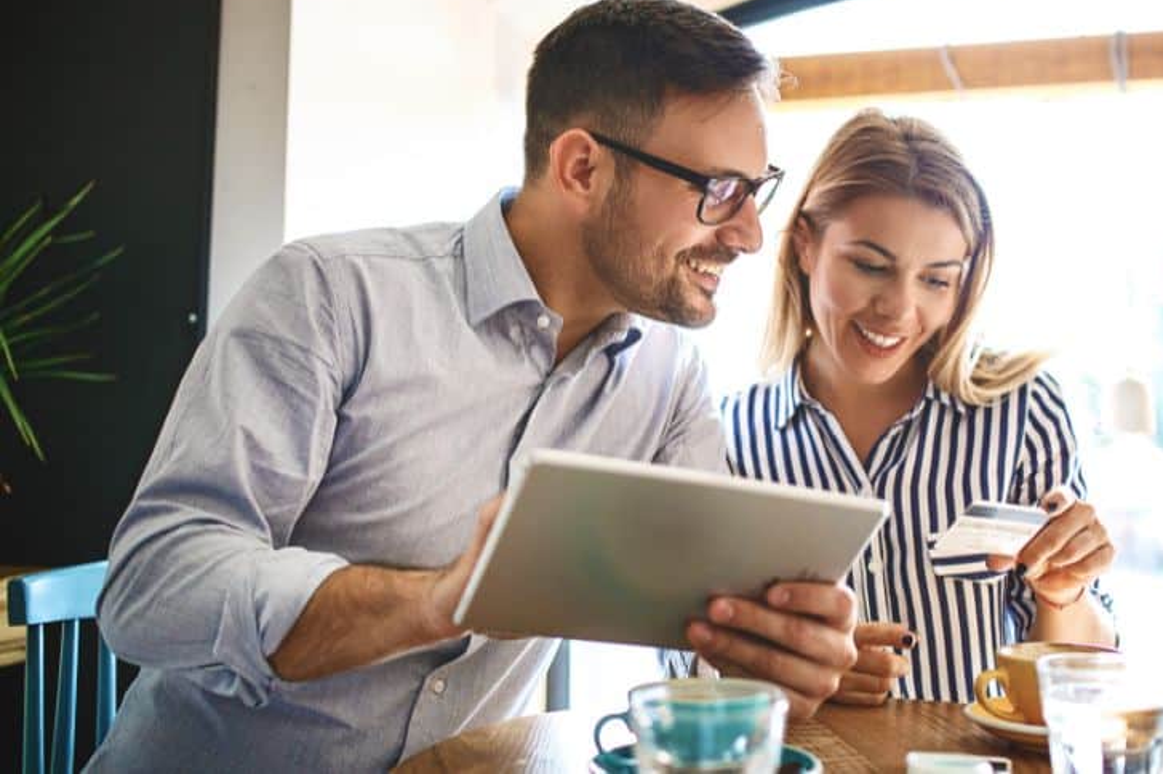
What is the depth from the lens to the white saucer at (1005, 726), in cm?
119.2
